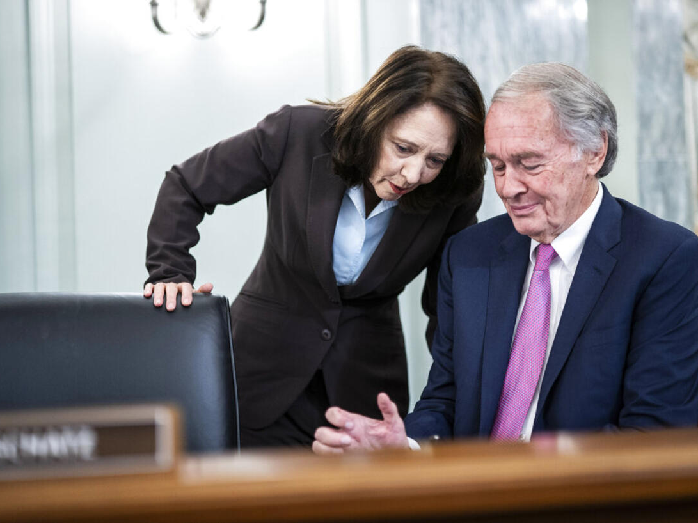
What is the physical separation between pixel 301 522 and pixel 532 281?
108 cm

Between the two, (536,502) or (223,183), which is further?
(223,183)

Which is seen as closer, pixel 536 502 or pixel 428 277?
pixel 536 502

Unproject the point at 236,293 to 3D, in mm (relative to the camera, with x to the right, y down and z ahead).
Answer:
(-519, 149, 3696)

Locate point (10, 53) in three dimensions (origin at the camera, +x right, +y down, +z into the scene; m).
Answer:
(-1.45, -0.89, 3.44)

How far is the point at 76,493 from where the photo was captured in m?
0.60

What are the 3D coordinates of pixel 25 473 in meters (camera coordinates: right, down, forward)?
(-0.25, 0.17, 0.63)

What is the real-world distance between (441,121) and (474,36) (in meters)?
1.77

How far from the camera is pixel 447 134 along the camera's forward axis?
69.1 inches

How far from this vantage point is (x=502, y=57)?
336 cm

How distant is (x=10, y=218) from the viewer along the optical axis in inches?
136

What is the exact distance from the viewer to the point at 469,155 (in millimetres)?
1832

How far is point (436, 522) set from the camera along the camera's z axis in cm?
63

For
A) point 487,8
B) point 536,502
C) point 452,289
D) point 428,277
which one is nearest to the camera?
point 536,502

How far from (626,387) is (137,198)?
2.61m

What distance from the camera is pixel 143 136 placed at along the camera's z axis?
359 cm

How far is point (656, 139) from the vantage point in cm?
346

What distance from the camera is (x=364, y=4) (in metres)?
3.55

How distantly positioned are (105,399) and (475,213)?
1.10 meters

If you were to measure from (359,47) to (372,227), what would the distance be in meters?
1.76

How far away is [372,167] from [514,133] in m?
0.37

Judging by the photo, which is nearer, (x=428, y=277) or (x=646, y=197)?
(x=428, y=277)

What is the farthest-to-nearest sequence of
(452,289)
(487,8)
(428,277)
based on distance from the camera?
(487,8)
(428,277)
(452,289)
